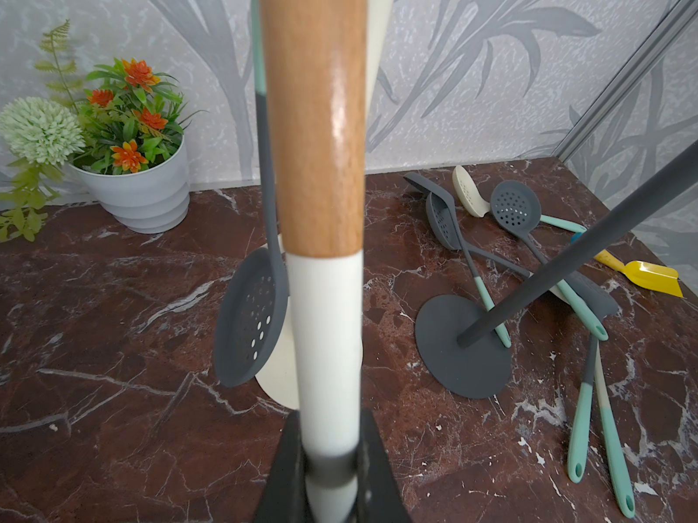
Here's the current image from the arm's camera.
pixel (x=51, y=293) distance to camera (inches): 13.4
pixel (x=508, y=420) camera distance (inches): 14.8
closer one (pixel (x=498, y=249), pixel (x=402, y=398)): pixel (x=402, y=398)
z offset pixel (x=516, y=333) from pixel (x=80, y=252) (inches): 3.0
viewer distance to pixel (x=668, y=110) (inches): 24.6
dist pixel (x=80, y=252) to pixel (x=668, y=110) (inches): 42.6
